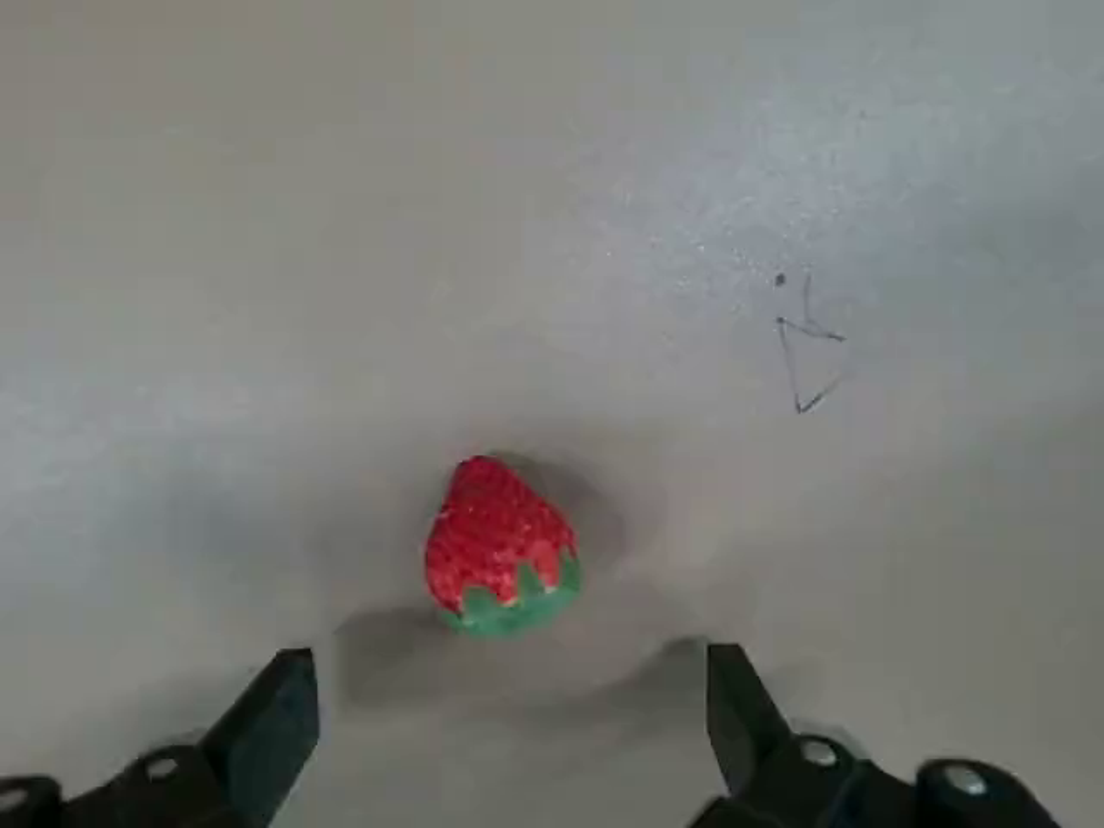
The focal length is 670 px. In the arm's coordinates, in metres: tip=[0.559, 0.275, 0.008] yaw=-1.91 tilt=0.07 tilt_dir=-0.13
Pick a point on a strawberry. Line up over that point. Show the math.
Strawberry: at (501, 545)
Going straight down, the gripper lands at: (517, 650)
Offset right in the image ≈ -0.002 m
Offset up in the image ≈ 0.030 m
Image right, in the arm's axes = (cos(yaw), sin(yaw)) = (cos(-1.91), sin(-1.91)) = (-0.333, -0.943)
Image up, in the arm's axes = (-sin(yaw), cos(yaw)) = (0.943, -0.333)
Move = offset right · image right + offset up · image up = -0.002 · (-0.333, -0.943) + 0.030 · (0.943, -0.333) = (0.029, -0.008) m
Goal = tip + move = (0.559, 0.275) + (0.029, -0.008) = (0.588, 0.267) m
Distance to move = √(0.029² + (-0.008)²) = 0.030 m
Already lined up (within 0.02 m)? 0.030 ≥ 0.02, so no
